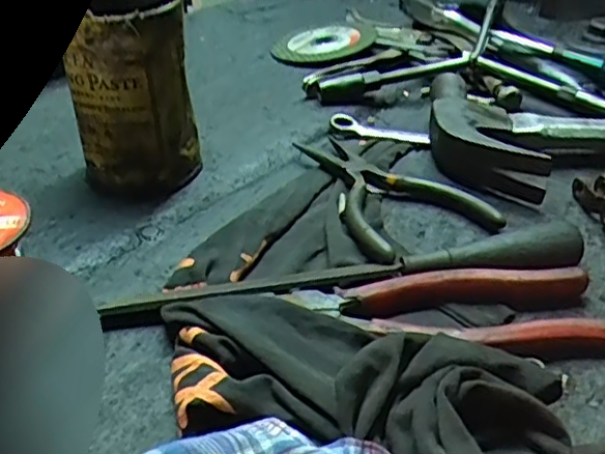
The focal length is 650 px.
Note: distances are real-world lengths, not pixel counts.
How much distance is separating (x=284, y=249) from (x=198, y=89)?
238 mm

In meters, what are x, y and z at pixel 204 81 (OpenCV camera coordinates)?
(-0.085, -0.127, 0.567)

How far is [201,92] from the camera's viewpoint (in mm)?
545

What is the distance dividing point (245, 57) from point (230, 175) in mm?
213

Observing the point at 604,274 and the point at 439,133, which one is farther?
the point at 439,133

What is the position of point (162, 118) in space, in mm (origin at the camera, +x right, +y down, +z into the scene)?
(-84, -64, 386)

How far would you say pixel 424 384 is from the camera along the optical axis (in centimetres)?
26.2

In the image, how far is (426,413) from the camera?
0.247 metres

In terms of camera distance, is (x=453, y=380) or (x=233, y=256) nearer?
(x=453, y=380)

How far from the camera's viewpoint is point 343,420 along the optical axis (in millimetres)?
262

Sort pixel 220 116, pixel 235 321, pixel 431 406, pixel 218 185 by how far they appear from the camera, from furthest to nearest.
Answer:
1. pixel 220 116
2. pixel 218 185
3. pixel 235 321
4. pixel 431 406

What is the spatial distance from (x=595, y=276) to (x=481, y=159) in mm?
102

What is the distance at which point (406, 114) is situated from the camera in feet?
1.710

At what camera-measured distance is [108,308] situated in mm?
321

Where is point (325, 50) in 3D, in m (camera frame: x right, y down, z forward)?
(0.021, -0.162, 0.593)

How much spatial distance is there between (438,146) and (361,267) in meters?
0.135

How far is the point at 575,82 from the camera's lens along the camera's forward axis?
496 mm

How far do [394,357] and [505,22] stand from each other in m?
0.435

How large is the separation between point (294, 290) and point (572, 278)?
0.466ft

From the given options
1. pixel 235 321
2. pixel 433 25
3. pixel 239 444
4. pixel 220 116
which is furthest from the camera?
pixel 433 25

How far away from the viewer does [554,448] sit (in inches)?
9.63

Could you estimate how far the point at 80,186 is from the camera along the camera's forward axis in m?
0.428
